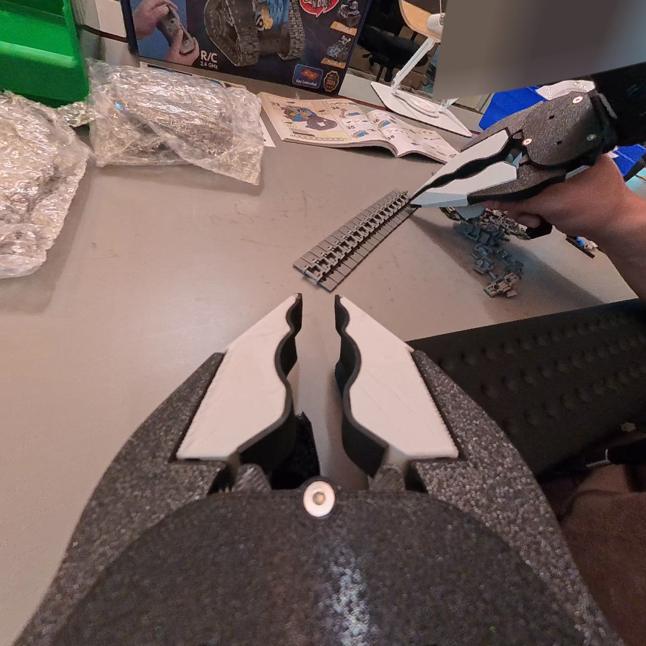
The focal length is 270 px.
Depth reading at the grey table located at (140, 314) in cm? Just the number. 16.0
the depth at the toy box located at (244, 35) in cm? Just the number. 37.5
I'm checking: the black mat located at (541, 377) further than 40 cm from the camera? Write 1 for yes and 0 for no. 0
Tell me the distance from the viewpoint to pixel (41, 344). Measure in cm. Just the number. 13.6
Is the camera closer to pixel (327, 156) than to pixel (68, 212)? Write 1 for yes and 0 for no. 0
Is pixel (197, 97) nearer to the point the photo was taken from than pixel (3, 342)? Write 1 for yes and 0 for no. 0
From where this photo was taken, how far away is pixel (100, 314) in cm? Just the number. 15.3
